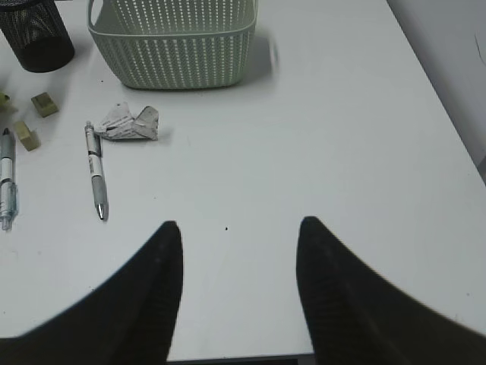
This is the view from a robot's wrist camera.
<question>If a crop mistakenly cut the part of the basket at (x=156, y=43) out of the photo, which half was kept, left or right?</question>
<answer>Right</answer>
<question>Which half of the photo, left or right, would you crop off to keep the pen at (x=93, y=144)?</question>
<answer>Right</answer>
